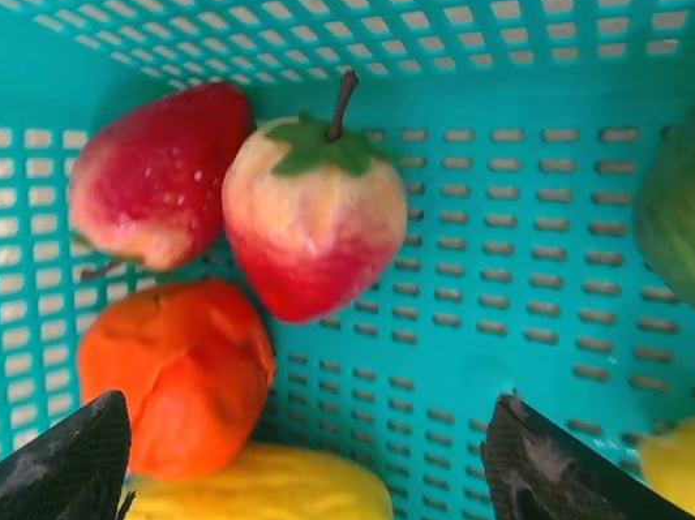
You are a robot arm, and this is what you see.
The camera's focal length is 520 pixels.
Hauling the red fruit at 159,173 over to the yellow fruit at 270,519, which side of the red fruit at 159,173 is the leading side, left or right?
right
If this photo were rotated 90 degrees counterclockwise, would the pink-red fruit at 312,219 end up above or below the orange fruit at 181,375?
above
Sweeping a vertical line from the image's left edge toward its right, would it reach the pink-red fruit at 312,219 before the red fruit at 159,173?
no
In image coordinates where y increases downward, which object has the smaller y value: the yellow fruit at 270,519 or the red fruit at 159,173?
the red fruit
